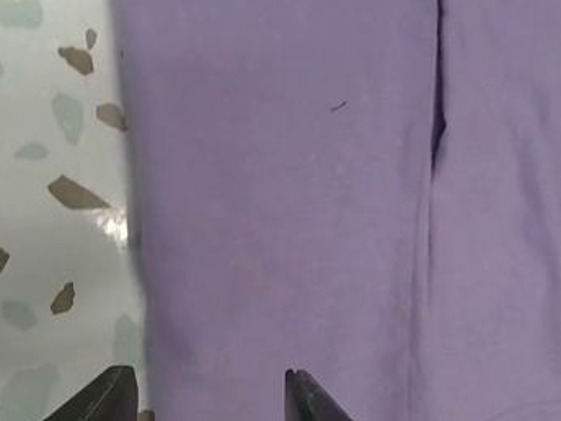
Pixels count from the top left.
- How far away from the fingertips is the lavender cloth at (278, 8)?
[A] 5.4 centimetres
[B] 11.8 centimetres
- [B] 11.8 centimetres
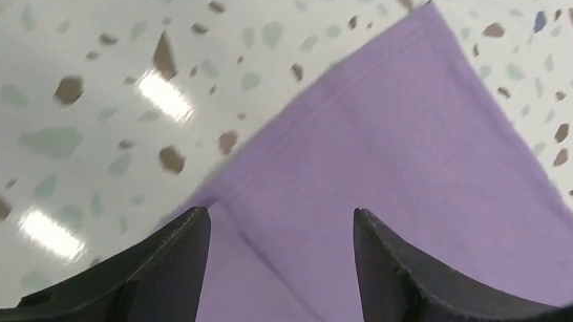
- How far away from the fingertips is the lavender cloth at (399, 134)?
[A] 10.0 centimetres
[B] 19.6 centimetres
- [B] 19.6 centimetres
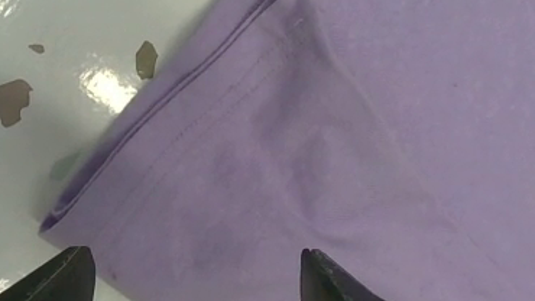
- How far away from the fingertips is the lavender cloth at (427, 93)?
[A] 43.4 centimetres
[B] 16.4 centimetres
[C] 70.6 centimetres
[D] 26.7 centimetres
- [B] 16.4 centimetres
